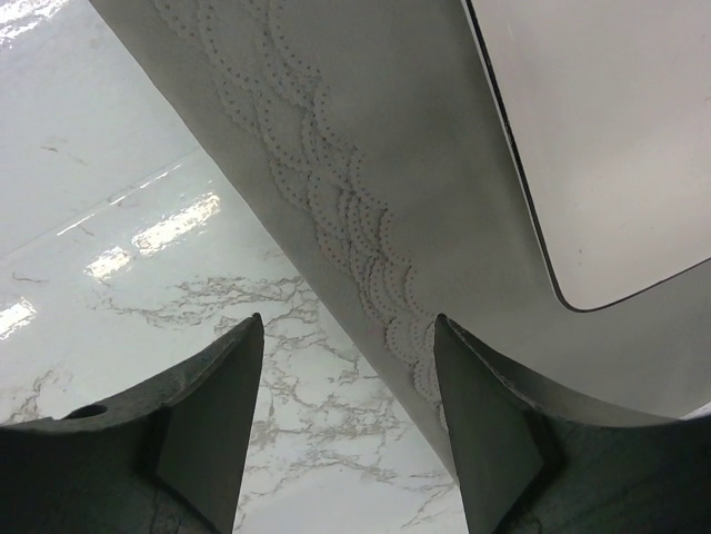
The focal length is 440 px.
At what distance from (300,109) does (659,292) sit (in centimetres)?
22.2

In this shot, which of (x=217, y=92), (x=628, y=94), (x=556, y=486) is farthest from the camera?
(x=628, y=94)

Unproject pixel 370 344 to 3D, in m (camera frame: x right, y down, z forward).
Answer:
(0.009, 0.039, 0.224)

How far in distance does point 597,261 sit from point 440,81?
0.379 ft

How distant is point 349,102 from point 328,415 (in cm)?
17.3

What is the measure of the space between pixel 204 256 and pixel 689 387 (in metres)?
0.316

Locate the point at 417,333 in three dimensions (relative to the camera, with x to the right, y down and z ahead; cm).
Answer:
(3.3, 3.4, 22.6)

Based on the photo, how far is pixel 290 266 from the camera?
210 millimetres

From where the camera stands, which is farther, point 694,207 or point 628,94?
point 694,207

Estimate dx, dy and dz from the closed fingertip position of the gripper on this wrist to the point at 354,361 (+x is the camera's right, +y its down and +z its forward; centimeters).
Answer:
(0.3, 3.1, 9.2)

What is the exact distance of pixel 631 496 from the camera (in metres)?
0.049

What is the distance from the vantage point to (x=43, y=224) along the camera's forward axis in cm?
18.2

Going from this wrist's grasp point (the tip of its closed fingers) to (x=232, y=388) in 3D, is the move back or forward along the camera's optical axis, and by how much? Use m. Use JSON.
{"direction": "back", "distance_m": 0.039}

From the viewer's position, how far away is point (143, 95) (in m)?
0.168

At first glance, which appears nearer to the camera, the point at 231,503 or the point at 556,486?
the point at 556,486

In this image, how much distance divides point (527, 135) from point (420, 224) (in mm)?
59

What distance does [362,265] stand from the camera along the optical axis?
0.203m

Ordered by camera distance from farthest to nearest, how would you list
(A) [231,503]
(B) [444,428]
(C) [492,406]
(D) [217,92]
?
(B) [444,428] > (D) [217,92] > (A) [231,503] > (C) [492,406]

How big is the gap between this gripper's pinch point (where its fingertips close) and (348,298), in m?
0.060

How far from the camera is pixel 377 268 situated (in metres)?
0.206

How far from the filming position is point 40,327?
0.201 meters

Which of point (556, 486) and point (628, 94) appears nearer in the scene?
point (556, 486)

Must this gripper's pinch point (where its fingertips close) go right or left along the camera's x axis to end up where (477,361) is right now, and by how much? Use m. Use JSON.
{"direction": "right", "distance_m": 0.031}

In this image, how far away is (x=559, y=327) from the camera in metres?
0.243

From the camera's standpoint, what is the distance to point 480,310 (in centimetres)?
22.9

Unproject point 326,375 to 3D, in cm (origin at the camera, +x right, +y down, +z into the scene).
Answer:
(-1.5, 6.0, 24.2)

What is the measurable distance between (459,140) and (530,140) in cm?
3.1
